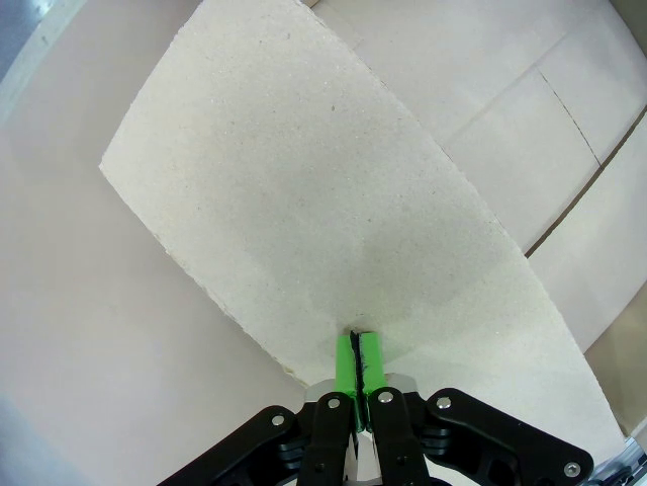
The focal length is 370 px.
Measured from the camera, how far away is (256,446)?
0.088 metres

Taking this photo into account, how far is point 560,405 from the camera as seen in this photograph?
0.446 feet

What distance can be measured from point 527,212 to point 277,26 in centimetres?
20.5

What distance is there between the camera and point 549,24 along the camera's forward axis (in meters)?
0.196

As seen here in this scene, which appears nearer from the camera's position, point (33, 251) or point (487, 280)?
point (487, 280)

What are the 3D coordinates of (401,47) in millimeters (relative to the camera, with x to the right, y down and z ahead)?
(51, -128, 206)

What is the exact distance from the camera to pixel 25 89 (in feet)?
0.692

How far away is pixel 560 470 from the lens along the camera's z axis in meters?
0.062

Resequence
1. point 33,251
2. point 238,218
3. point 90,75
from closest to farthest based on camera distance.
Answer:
1. point 238,218
2. point 90,75
3. point 33,251

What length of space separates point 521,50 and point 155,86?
23.1 cm

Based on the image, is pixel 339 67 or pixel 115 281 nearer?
pixel 339 67

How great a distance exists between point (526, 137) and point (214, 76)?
203mm

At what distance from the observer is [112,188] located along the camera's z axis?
0.754 ft

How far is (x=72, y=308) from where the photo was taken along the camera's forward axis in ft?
0.827

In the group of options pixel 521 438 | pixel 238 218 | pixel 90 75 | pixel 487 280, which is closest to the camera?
pixel 521 438

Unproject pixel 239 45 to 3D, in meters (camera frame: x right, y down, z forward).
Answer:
(-0.029, -0.071, 0.113)

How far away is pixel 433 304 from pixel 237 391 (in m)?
0.190

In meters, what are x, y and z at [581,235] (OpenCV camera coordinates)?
(0.197, -0.009, 0.229)

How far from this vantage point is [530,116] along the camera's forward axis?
0.699 feet

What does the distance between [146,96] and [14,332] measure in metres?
0.301

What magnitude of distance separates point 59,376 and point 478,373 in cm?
34.9

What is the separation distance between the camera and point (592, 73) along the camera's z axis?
202 mm
